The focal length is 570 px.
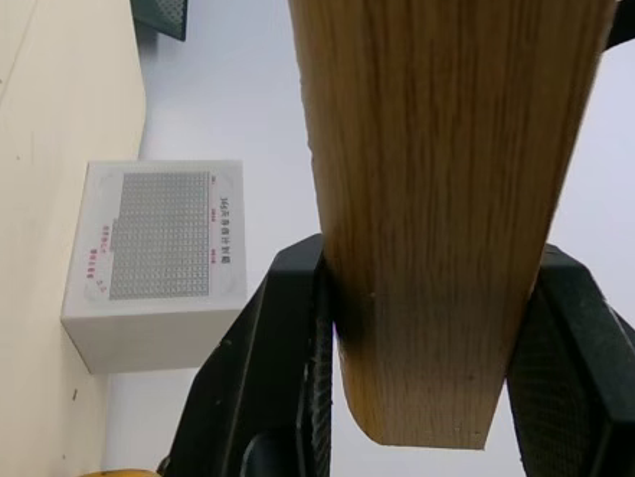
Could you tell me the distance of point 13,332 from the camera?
1.197ft

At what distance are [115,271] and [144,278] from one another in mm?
24

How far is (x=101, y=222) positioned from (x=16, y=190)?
0.134 metres

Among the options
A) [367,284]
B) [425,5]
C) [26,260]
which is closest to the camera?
[425,5]

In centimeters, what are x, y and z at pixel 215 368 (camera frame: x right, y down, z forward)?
(-1.2, 1.5, 6.8)

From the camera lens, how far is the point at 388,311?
0.079 m

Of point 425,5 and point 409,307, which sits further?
point 409,307

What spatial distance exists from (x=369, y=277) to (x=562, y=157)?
2.9 centimetres

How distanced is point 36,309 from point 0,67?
0.539ft

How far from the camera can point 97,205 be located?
506 mm

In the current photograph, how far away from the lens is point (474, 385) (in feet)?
0.305

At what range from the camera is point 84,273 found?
0.464m

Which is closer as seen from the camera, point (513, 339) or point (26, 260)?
point (513, 339)

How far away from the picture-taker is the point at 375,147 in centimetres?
6.1

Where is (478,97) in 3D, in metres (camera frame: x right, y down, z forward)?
(0.016, -0.014, 0.055)

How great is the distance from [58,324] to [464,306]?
1.442 ft

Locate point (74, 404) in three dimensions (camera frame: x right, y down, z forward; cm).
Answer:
(-20.8, 14.1, 50.5)

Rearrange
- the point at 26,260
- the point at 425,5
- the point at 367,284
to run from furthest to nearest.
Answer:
1. the point at 26,260
2. the point at 367,284
3. the point at 425,5

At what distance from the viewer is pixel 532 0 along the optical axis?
1.93 inches

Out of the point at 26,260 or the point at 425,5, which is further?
the point at 26,260

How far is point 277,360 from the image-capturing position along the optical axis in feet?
0.216

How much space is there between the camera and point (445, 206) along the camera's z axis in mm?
64
